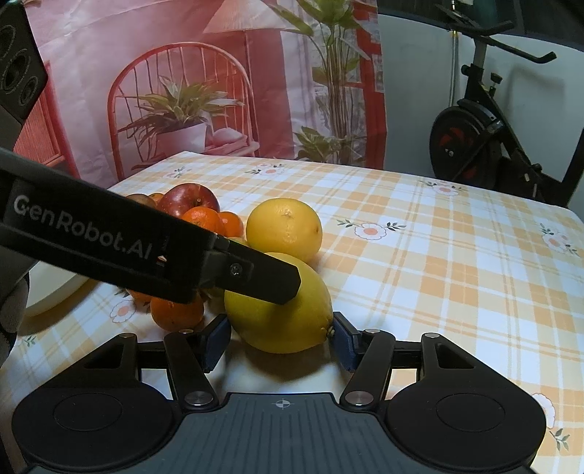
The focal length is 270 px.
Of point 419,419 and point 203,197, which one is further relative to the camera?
point 203,197

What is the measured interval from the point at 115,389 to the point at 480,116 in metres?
1.287

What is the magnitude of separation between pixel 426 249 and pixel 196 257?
0.217m

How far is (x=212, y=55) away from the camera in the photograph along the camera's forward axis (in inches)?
22.37

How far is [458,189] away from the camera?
31.6 cm

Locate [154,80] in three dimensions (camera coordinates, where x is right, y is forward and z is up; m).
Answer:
(-0.324, 0.546, 0.453)

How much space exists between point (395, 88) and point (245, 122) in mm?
877

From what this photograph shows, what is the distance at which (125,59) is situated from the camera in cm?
47.7

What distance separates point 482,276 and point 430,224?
87mm

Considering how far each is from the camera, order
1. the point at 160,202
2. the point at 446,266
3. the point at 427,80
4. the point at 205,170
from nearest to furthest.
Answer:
the point at 446,266 < the point at 160,202 < the point at 205,170 < the point at 427,80

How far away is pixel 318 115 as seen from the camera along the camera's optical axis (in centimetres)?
78.4

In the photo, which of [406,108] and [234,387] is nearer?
[234,387]

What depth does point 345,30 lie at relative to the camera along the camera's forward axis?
0.637 meters

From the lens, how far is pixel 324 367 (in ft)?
0.479

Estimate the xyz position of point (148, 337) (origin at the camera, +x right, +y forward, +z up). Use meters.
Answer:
(-0.097, 0.178, -0.061)

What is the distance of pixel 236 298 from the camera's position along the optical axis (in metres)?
0.126

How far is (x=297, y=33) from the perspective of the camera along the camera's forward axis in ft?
1.990

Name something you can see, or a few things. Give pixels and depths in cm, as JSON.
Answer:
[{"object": "printed backdrop", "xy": [204, 84], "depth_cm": 60.6}]
